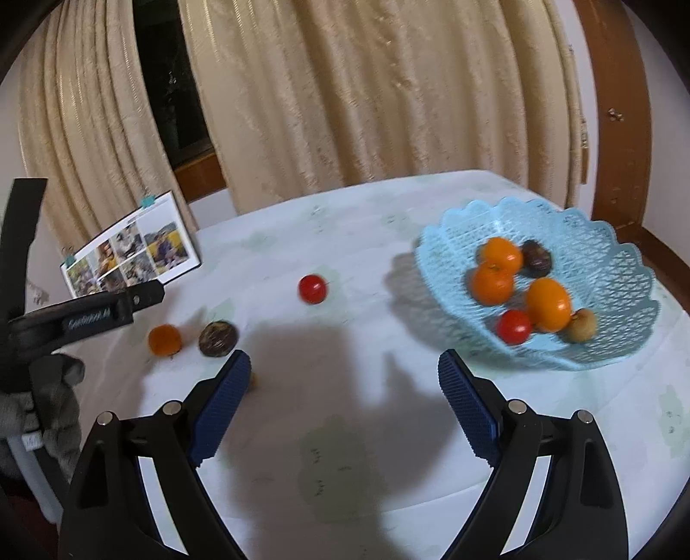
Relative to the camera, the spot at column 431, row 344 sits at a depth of 18.7 centimetres.
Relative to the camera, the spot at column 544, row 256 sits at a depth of 19.5 centimetres.
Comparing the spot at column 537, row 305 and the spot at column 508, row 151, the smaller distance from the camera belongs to the spot at column 537, row 305.
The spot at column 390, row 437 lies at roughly 13.8 centimetres from the camera.
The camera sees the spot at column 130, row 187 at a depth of 51.7 centimetres.
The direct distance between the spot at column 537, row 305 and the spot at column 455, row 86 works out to 73.1 centimetres.
